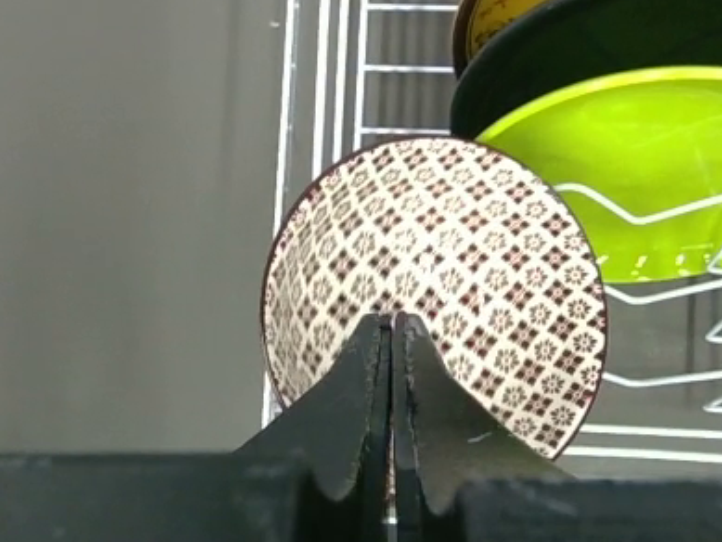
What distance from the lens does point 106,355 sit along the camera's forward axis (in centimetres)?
37.0

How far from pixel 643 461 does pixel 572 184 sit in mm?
152

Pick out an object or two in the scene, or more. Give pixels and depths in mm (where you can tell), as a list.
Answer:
- lime-green bowl [676, 154]: 246 mm
- small beige net-patterned bowl [472, 266]
- black dish [657, 25]: 230 mm

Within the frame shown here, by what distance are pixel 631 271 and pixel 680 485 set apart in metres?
0.283

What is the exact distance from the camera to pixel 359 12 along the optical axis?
14.12 inches

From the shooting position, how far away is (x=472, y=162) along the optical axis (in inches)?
8.06

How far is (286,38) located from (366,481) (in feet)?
1.032

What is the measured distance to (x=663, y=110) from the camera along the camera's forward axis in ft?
0.744

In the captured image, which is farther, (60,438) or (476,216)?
(60,438)

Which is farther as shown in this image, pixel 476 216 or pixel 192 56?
pixel 192 56

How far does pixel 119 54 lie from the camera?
14.58 inches

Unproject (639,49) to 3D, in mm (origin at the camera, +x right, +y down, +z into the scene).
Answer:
(94, -75, 238)

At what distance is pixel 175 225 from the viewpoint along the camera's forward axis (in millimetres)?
367

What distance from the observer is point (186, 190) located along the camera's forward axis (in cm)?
36.6

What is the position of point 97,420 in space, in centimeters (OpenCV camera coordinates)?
(-13.2, 7.4, 37.0)

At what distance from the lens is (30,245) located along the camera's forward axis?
37.4 cm

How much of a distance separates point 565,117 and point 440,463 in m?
0.181
